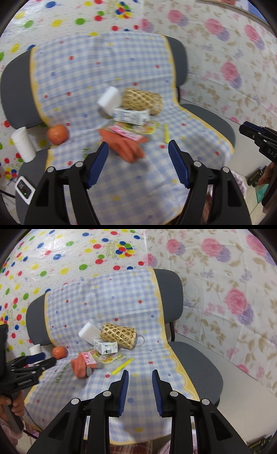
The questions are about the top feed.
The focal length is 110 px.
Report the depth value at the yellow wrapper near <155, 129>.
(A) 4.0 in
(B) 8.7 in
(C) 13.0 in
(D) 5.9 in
C

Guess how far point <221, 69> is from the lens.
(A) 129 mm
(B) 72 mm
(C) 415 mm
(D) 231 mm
C

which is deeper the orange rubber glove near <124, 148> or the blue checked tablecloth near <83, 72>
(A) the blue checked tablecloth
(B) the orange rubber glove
A

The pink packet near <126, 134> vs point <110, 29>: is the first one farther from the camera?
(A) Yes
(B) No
B

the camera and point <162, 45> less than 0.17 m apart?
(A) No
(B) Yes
A

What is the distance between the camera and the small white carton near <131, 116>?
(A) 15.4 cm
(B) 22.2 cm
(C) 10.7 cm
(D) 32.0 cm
D

